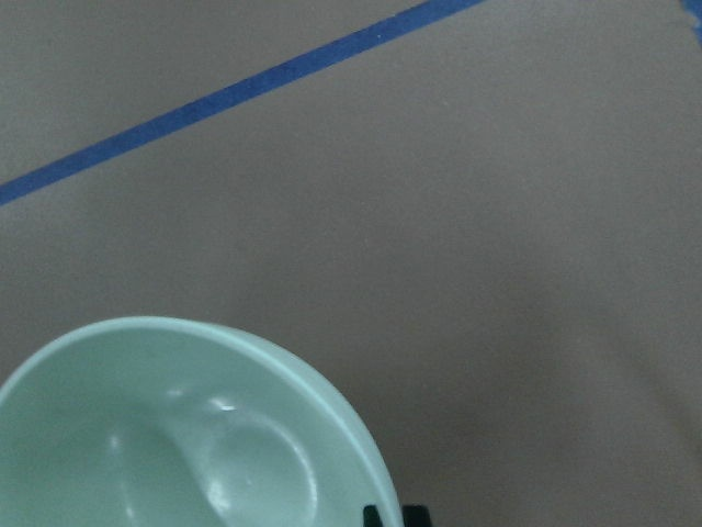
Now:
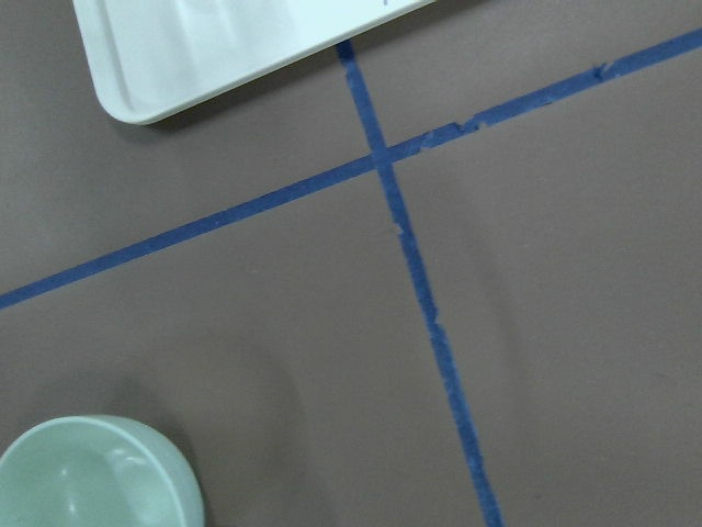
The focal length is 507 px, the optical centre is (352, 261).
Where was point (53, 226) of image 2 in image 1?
[119, 61]
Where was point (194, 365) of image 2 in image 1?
[348, 252]
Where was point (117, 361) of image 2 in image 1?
[219, 255]
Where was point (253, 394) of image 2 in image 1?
[452, 294]
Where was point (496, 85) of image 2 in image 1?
out of view
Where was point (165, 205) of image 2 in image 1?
[297, 14]
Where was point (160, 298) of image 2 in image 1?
[290, 153]
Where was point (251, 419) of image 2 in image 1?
[449, 335]
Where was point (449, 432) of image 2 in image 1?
out of view
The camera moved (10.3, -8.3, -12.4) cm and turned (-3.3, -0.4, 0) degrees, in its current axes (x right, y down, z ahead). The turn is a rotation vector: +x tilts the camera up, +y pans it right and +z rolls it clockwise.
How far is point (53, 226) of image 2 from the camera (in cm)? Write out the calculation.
Same point in image 1: (119, 61)
Lens distortion: small
Without the rotation = (119, 61) rotated by (3.3, 0.4, 0) degrees = (118, 27)
Shift in y = 27 - 226 = -199 px
Pixels from centre = 27 - 261 = -234 px
Depth = (focal length · move down - pixels from centre · move ahead) / shift = (507 · (-8.3) - (-234) · (-12.4)) / (-199) = (-4208.1 - 2901.6) / (-199) = -7109.7 / (-199) = 35.7 cm
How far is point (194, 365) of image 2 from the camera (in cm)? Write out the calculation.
Same point in image 1: (348, 252)
Lens distortion: small
Without the rotation = (348, 252) rotated by (3.3, 0.4, 0) degrees = (352, 223)
Shift in x = 352 - 194 = 158 px
Pixels from centre = 352 - 352 = 0 px
Depth = (focal length · move right - pixels from centre · move ahead) / shift = (507 · 10.3 - 0 · (-12.4)) / 158 = (5222.1 - 0) / 158 = 5222.1 / 158 = 33.1 cm
